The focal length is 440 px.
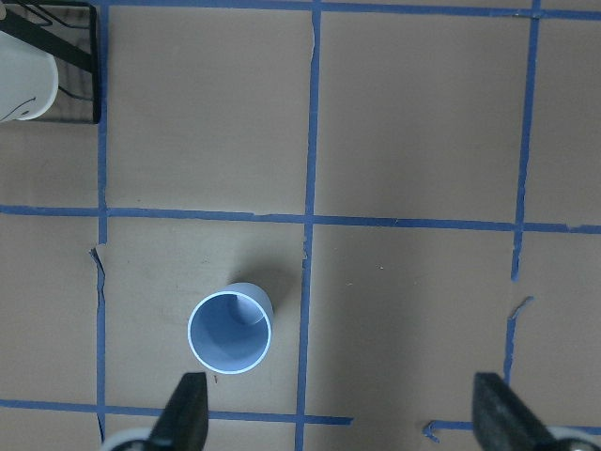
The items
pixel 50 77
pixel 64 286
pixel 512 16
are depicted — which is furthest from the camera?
pixel 64 286

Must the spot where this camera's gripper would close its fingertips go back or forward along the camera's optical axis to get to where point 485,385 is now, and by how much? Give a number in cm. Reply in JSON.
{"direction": "back", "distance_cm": 2.4}

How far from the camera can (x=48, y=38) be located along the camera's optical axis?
1.302 ft

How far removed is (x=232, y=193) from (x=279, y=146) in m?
0.076

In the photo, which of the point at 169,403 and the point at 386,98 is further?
the point at 386,98

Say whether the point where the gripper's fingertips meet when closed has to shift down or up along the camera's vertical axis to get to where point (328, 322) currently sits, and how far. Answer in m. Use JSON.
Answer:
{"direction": "down", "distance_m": 0.054}

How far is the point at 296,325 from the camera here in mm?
511

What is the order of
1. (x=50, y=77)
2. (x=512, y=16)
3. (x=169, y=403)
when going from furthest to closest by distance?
(x=512, y=16) → (x=50, y=77) → (x=169, y=403)

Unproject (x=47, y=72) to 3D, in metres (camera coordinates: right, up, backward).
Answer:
(-0.253, 0.153, -0.429)

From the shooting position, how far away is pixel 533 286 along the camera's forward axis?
50.1 centimetres

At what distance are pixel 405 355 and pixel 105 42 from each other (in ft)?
1.631

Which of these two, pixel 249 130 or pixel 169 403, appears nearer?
pixel 169 403

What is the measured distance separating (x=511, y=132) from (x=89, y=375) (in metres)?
0.566

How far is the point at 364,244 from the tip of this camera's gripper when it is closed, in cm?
34.9

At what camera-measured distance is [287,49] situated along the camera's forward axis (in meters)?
0.489

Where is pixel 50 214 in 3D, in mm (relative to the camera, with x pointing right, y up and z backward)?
(-295, 15, -508)

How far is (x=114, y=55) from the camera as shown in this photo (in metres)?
0.493

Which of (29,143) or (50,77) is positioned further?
(29,143)

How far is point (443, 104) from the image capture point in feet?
1.606

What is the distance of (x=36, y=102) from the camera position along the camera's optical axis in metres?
0.424

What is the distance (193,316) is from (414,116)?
320 millimetres

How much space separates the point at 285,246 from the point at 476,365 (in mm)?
264

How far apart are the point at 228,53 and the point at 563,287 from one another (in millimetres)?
467

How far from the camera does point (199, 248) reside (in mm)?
508

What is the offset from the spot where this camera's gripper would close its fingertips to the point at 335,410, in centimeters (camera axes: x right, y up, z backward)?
(2.6, -15.9, -35.6)

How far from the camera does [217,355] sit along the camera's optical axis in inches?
17.10

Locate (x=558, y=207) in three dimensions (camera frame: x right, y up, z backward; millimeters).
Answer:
(290, 23, -495)
